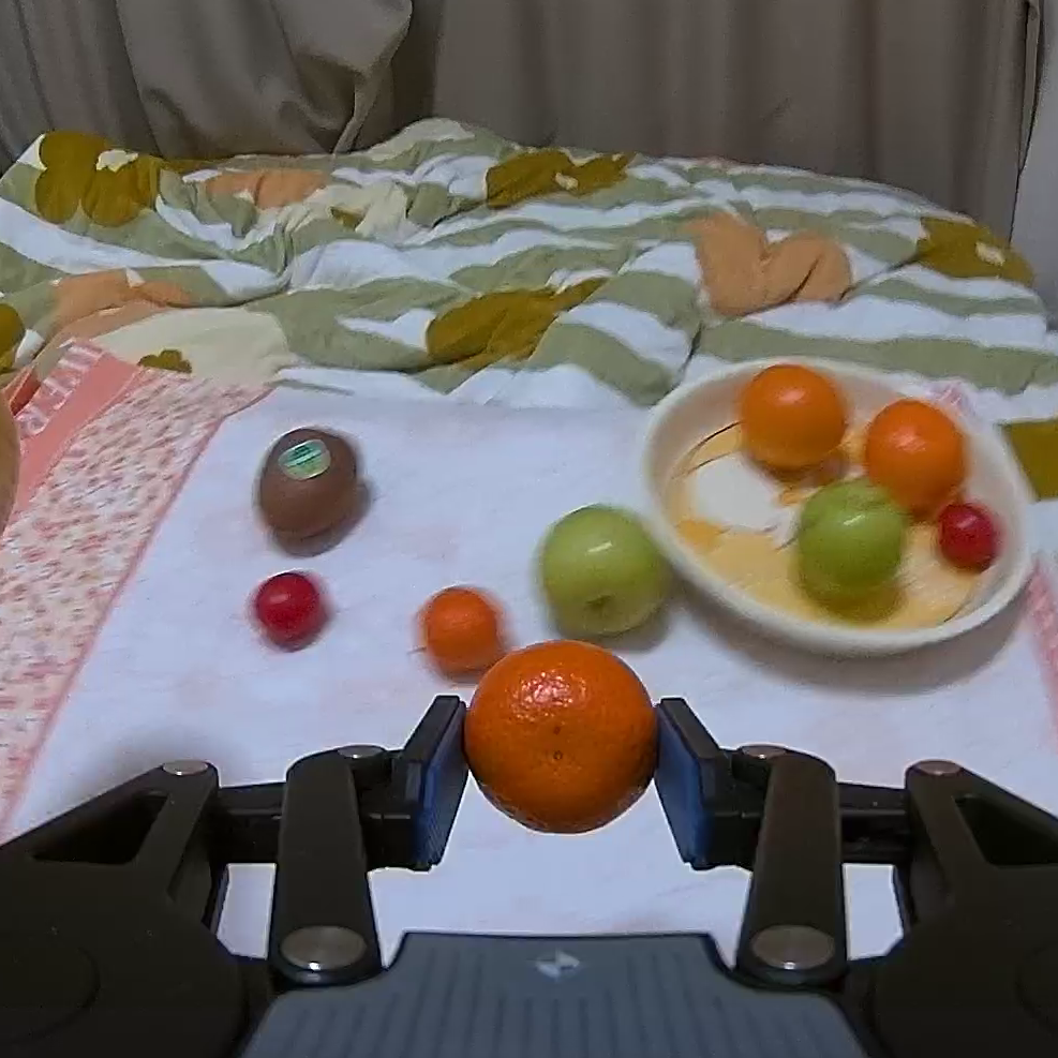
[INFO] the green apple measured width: 52 millimeters
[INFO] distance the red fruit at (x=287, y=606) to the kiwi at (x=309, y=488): 64 millimeters
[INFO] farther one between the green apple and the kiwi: The kiwi
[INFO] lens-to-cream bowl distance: 323 millimeters
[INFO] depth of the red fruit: 334 millimeters
